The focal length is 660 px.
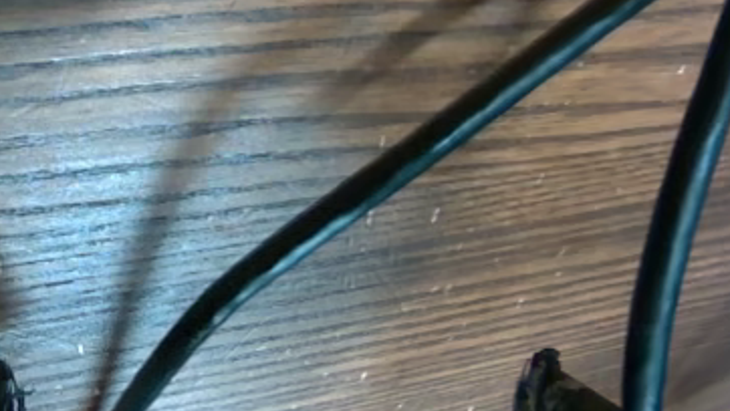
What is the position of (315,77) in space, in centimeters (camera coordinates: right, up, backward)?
(-0.7, 1.8, -9.2)

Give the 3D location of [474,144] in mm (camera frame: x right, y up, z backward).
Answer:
(18, 10, -112)

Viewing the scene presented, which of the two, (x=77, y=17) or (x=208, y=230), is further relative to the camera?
(x=208, y=230)

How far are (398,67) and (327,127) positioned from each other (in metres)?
0.01

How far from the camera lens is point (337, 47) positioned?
0.09 metres

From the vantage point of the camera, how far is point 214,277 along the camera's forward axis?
10.8 centimetres

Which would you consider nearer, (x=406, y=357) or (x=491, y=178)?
(x=491, y=178)

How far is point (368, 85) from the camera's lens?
96mm

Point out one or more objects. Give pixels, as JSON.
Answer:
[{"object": "cable", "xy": [436, 146]}]

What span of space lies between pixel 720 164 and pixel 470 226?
0.06 m

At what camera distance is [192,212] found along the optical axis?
0.10 m

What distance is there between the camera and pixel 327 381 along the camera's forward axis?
0.14 m

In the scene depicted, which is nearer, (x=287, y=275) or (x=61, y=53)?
(x=61, y=53)

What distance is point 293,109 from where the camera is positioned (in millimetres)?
94

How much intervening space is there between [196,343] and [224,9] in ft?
0.20

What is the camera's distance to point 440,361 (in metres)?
0.15

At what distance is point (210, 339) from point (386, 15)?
6.5 centimetres

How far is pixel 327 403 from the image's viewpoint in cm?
14.4
